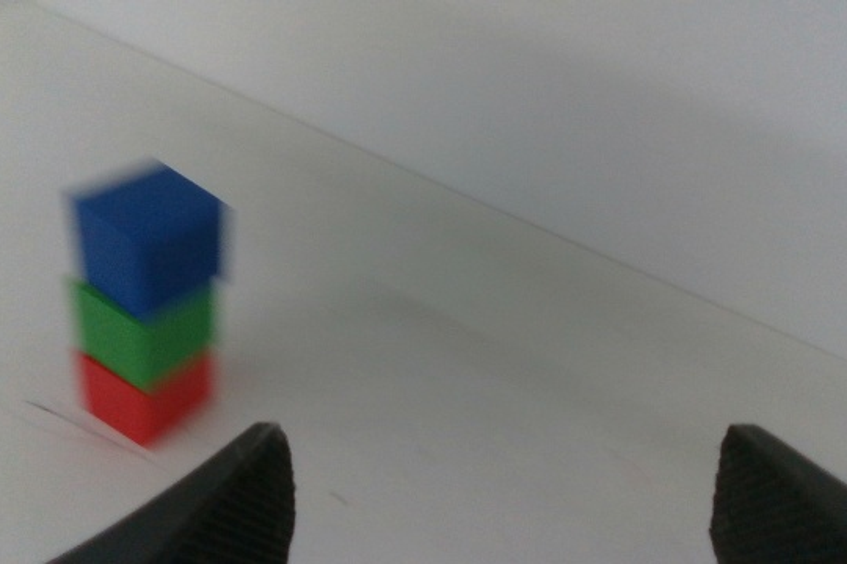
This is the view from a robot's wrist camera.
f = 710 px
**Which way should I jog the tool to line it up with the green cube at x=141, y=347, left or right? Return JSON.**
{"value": "left"}

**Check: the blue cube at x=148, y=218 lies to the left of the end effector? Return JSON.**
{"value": true}

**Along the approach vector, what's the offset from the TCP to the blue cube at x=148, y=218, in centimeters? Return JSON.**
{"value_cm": 22.9}

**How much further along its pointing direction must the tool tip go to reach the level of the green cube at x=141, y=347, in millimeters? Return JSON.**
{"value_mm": 230}

